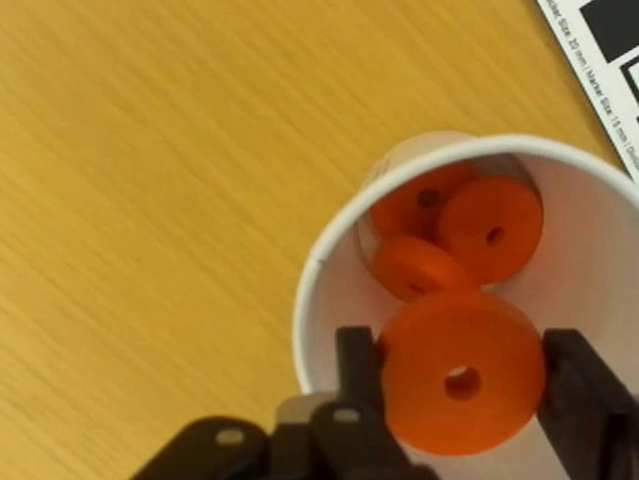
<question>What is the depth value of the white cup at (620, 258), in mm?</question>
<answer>About 200 mm</answer>
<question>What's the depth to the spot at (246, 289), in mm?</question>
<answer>About 289 mm</answer>
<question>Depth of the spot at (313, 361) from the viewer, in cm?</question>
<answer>About 18.1 cm</answer>
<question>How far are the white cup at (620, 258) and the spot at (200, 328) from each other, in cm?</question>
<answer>About 15.7 cm</answer>
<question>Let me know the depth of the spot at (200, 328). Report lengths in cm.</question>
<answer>About 29.5 cm</answer>
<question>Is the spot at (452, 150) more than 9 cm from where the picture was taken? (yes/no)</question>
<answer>Yes</answer>
